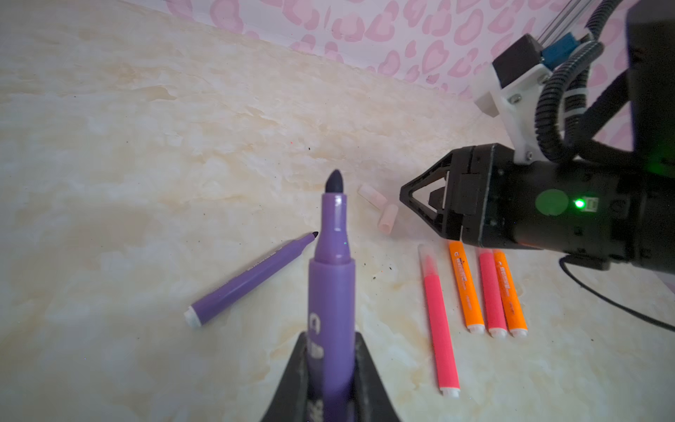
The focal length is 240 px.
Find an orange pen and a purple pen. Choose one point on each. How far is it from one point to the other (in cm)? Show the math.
Orange pen: pixel (474, 321), depth: about 23.4 cm
Purple pen: pixel (331, 334), depth: about 6.5 cm
Gap in the image plane: about 16.1 cm
Depth gap = 23.4 - 6.5 = 16.9 cm
Straight-line distance = sqrt(gap in the image plane^2 + depth gap^2) = sqrt(16.1^2 + 16.9^2) = 23.3 cm
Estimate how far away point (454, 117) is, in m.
0.568
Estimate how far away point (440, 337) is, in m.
0.212
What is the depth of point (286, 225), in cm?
23.8
